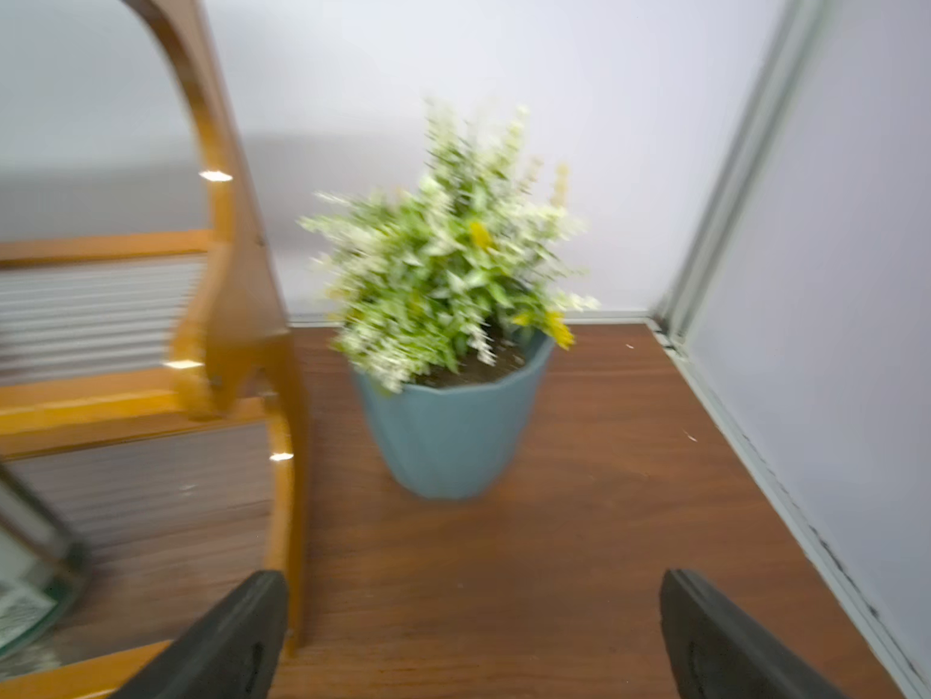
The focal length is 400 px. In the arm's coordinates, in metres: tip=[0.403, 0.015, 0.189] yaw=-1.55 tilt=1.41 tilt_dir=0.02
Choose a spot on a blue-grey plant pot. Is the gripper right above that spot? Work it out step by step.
Blue-grey plant pot: pixel (448, 431)
Spot straight below the gripper: below the picture
Gap right in the picture: about -0.006 m
Gap up in the picture: about 0.127 m
Picture right, in the arm's axes = (cos(yaw), sin(yaw)) = (cos(-1.55), sin(-1.55)) = (0.021, -1.000)
Picture up, in the arm's axes = (-sin(yaw), cos(yaw)) = (1.000, 0.021)
Move = gap right * picture right + gap up * picture up = -0.006 * (0.021, -1.000) + 0.127 * (1.000, 0.021) = (0.127, 0.009) m
New position = tip + move = (0.403, 0.015) + (0.127, 0.009) = (0.530, 0.024) m
Distance to move = sqrt(0.127^2 + 0.009^2) = 0.127 m
Lined up (within 0.02 m)? 0.127 >= 0.02, so no
